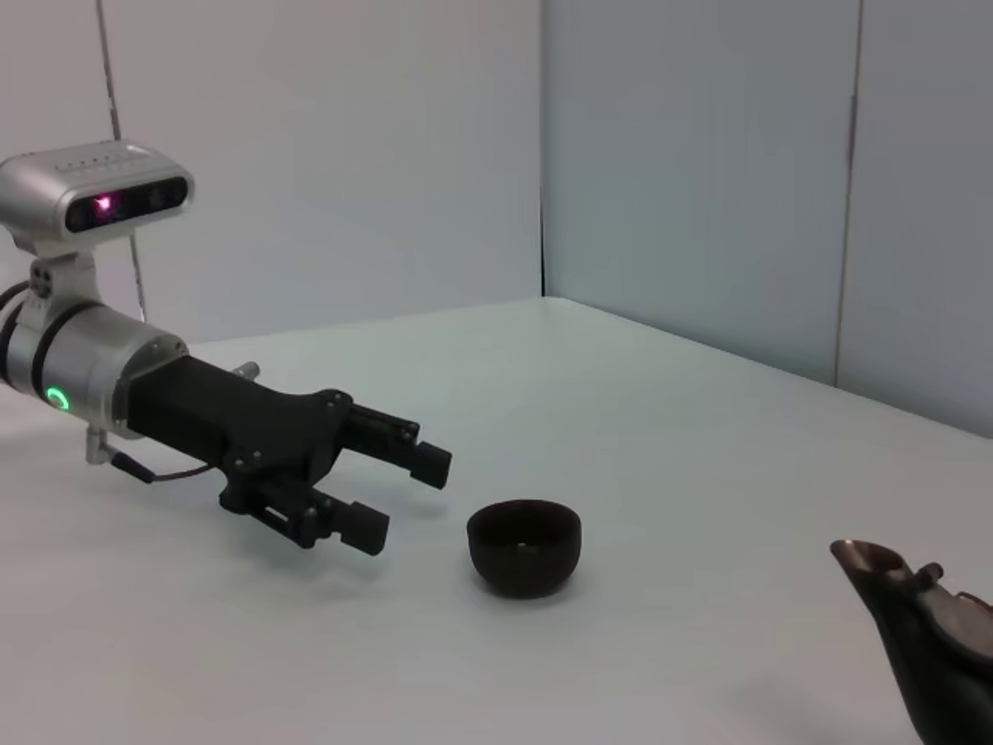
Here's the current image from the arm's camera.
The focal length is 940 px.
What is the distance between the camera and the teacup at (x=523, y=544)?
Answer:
About 0.431 metres.
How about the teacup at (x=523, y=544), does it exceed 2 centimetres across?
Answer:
Yes.
